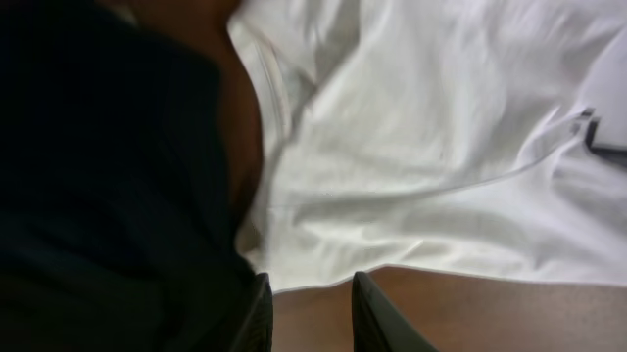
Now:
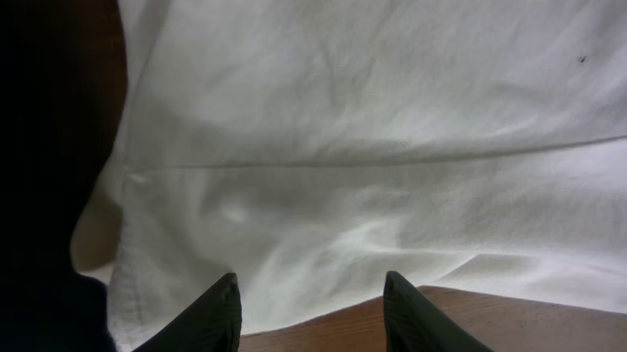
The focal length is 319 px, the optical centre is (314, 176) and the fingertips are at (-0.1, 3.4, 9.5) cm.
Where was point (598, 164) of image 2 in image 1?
[462, 198]
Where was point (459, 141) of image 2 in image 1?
[396, 190]
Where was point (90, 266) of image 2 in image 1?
[244, 251]
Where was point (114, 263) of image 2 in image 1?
[257, 250]
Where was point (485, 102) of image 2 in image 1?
[404, 175]
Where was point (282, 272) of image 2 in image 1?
[326, 253]
